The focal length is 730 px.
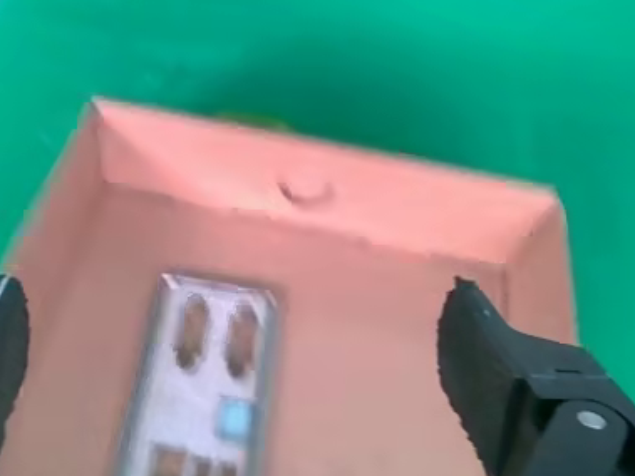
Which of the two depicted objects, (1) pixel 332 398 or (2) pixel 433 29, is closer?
(1) pixel 332 398

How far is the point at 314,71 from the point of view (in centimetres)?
43.3

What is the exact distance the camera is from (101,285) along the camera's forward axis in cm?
32.7

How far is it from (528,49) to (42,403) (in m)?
0.353

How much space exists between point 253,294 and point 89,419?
0.310 ft

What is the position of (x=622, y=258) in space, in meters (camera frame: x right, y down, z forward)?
(0.151, 0.011, 0.397)

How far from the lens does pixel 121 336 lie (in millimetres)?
316

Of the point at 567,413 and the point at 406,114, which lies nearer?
the point at 567,413

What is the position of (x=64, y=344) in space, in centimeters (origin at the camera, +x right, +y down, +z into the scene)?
(-11.2, 4.7, 30.8)

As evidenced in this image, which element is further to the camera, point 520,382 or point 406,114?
point 406,114

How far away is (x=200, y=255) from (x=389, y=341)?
9.7 centimetres

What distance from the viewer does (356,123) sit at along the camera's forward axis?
418 mm

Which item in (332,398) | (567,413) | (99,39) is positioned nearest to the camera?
(567,413)

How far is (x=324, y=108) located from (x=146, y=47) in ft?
0.359

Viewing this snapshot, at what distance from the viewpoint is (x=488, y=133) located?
430mm

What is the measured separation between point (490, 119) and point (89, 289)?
246 millimetres

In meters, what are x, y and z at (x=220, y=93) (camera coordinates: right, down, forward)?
(-0.056, -0.081, 0.412)

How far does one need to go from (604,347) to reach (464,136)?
0.442 feet

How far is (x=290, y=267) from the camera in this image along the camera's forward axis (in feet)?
1.156

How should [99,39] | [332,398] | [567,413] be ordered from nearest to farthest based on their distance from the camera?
[567,413] < [332,398] < [99,39]

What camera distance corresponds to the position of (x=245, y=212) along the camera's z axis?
0.364 meters

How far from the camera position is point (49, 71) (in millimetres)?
398

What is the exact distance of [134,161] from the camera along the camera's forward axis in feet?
1.131
